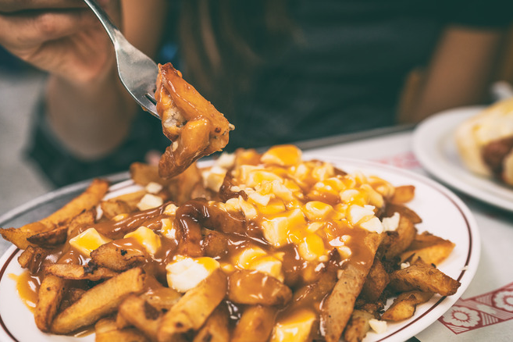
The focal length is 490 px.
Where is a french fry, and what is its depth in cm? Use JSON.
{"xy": [99, 301], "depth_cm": 24.6}
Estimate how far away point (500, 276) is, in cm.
31.2
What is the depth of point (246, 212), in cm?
27.6
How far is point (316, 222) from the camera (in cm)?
27.4
